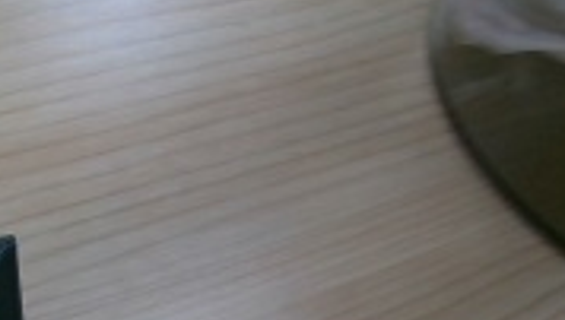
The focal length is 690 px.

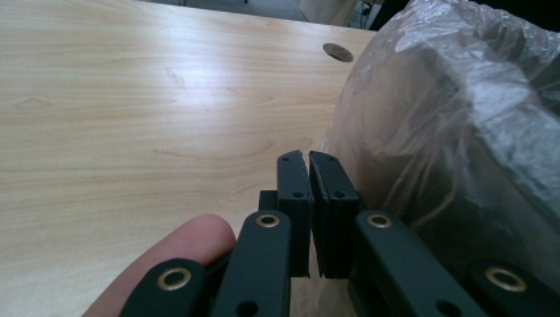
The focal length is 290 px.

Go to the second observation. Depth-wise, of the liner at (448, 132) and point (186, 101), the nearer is the liner at (448, 132).
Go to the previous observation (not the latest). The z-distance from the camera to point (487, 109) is 15 cm.
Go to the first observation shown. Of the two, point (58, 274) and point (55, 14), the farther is point (55, 14).
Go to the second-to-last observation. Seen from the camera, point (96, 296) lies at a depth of 12 cm.
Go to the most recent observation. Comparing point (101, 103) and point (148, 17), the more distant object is point (148, 17).
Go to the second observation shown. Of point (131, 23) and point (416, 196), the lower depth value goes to point (416, 196).
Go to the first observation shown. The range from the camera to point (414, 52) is 18 cm.
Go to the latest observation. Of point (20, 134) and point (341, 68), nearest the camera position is point (20, 134).
